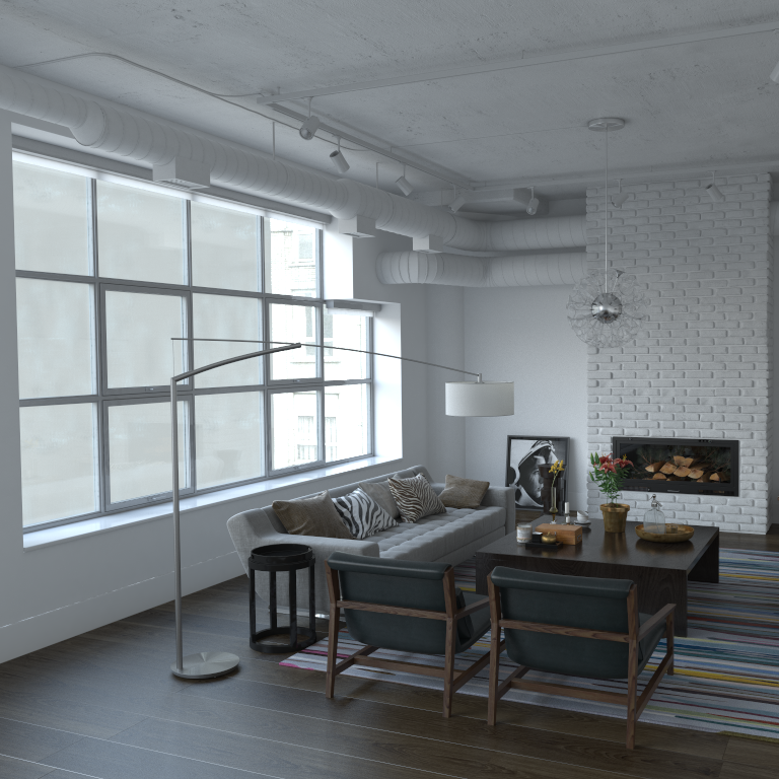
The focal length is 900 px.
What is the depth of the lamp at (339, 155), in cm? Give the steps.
Opposite edges: (337, 138), (348, 170)
Actual span ~ 23.7 cm
Apparent span = sqrt((348 - 337)**2 + (170 - 138)**2) = 34 px
Depth = focal length * actual span / apparent span = 900 * 23.7 / 34 = 627.4 cm
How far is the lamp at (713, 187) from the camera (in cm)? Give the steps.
Opposite edges: (712, 172), (722, 202)
Actual span ~ 26.3 cm
Apparent span = sqrt((722 - 712)**2 + (202 - 172)**2) = 32 px
Depth = focal length * actual span / apparent span = 900 * 26.3 / 32 = 739.7 cm
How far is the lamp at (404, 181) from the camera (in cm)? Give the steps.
Opposite edges: (402, 164), (411, 192)
Actual span ~ 23.4 cm
Apparent span = sqrt((411 - 402)**2 + (192 - 164)**2) = 29 px
Depth = focal length * actual span / apparent span = 900 * 23.4 / 29 = 726.2 cm
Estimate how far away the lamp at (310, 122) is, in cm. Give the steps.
Opposite edges: (312, 98), (300, 136)
Actual span ~ 22.9 cm
Apparent span = sqrt((312 - 300)**2 + (136 - 98)**2) = 40 px
Depth = focal length * actual span / apparent span = 900 * 22.9 / 40 = 515.2 cm
